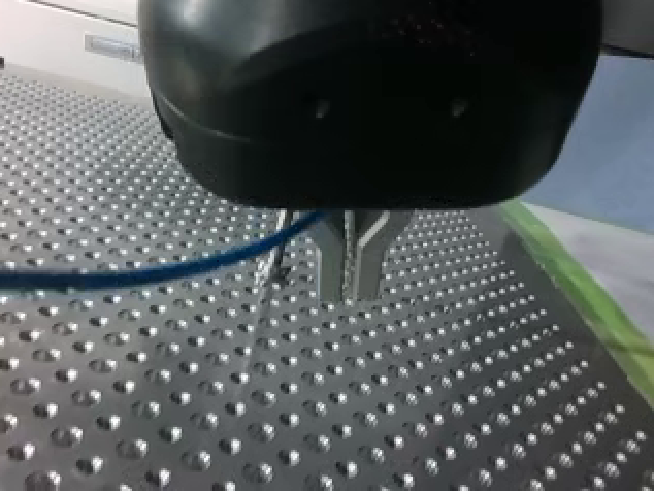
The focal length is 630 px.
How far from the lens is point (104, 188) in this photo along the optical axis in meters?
0.401

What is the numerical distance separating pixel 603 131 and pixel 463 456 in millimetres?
916

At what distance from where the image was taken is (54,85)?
24.97 inches

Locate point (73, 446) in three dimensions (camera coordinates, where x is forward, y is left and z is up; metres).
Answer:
(0.185, 0.077, -0.061)

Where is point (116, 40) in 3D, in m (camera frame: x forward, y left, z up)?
(1.108, 0.372, 0.363)

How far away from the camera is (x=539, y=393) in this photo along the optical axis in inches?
11.89

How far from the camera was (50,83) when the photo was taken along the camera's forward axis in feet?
2.091

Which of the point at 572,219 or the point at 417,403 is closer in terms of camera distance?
the point at 417,403

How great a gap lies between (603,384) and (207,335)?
0.672 ft

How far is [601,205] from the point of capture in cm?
90.7

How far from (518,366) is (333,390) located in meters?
0.117

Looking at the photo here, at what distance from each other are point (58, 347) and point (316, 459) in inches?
4.11

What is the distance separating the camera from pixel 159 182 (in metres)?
0.440

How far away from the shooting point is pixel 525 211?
26.01 inches

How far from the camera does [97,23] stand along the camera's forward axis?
109.6cm

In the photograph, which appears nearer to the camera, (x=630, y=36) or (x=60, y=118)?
(x=60, y=118)

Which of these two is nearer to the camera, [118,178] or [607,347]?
[607,347]
